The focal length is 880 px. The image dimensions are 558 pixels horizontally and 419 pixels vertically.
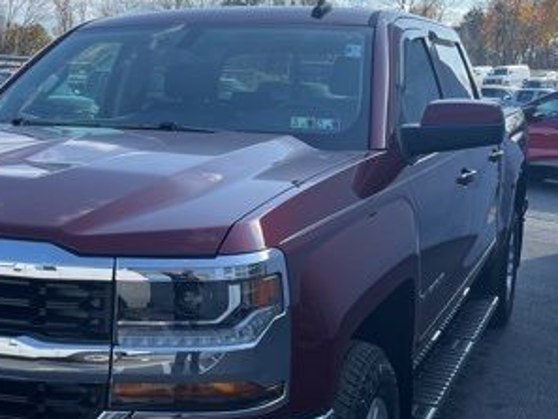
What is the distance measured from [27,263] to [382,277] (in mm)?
1197

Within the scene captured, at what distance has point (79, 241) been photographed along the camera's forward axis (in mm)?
1937

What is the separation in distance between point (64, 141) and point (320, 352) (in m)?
1.29

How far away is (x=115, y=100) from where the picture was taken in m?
3.65

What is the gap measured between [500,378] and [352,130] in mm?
2640

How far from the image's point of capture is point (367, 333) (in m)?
2.76

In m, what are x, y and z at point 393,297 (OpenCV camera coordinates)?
(0.38, 0.29, 2.96)

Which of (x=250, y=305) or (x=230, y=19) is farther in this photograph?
(x=230, y=19)

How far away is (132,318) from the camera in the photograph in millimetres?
1953

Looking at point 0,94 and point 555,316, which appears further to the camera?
point 555,316

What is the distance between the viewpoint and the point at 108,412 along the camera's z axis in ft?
6.41

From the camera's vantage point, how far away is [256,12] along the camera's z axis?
13.2ft

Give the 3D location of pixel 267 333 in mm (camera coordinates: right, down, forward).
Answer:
(-27, 286, 2025)

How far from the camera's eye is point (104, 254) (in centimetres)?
194

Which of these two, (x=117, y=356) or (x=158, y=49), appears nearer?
(x=117, y=356)

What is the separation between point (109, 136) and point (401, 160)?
105 centimetres

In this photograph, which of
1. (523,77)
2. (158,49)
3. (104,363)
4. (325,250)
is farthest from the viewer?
(523,77)

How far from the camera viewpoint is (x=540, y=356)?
5.82m

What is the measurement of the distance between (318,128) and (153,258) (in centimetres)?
149

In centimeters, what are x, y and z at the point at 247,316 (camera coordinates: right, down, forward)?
(-7, 24, 200)

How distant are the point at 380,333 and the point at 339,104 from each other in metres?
0.94

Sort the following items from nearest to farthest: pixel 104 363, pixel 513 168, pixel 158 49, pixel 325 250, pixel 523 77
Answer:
pixel 104 363 → pixel 325 250 → pixel 158 49 → pixel 513 168 → pixel 523 77

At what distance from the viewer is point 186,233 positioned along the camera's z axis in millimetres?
1996
